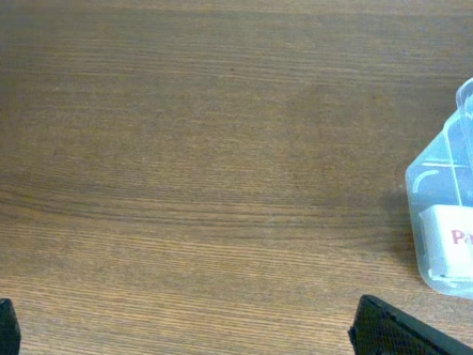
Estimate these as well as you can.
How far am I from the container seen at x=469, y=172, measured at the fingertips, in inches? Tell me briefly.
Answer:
The container seen at x=469, y=172 is located 9.3 in from the end effector's fingertips.
